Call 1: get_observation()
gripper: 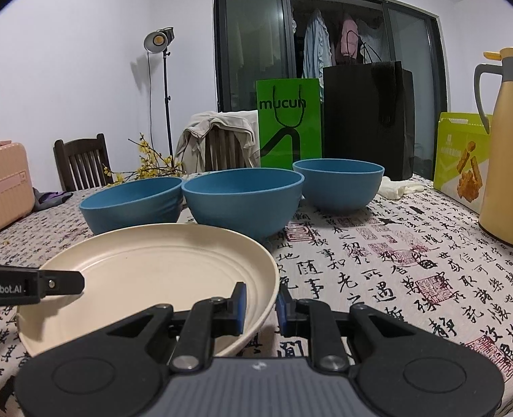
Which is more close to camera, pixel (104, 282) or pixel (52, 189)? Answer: pixel (104, 282)
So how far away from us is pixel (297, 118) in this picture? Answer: 64.6 cm
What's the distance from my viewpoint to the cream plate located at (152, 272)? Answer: 18.9 cm
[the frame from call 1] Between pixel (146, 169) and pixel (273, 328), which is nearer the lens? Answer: pixel (273, 328)
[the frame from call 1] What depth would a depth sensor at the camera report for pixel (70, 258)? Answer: 17.2 cm
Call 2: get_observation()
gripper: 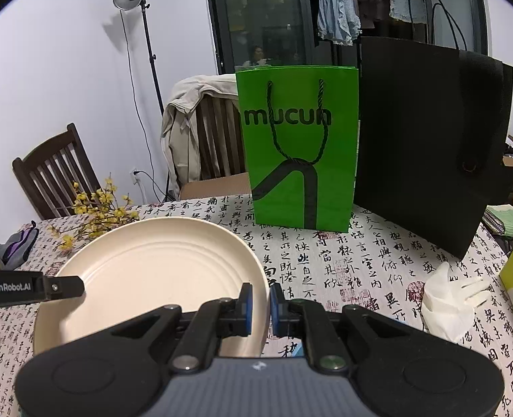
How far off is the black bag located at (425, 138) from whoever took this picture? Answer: 31.2 cm
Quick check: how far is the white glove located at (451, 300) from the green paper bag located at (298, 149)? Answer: 31.9 cm
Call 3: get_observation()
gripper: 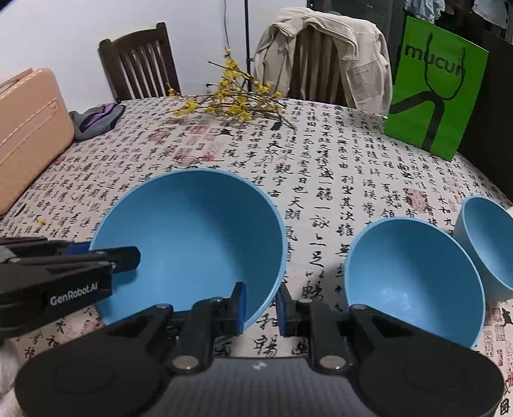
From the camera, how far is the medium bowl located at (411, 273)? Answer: 23.0 cm
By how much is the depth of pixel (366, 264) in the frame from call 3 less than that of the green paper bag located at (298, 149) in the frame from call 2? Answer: 14.2 cm
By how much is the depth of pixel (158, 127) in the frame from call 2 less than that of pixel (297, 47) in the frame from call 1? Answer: 89.5 cm
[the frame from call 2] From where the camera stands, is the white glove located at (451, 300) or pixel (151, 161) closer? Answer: the white glove located at (451, 300)
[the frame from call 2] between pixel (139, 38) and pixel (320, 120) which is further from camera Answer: pixel (139, 38)
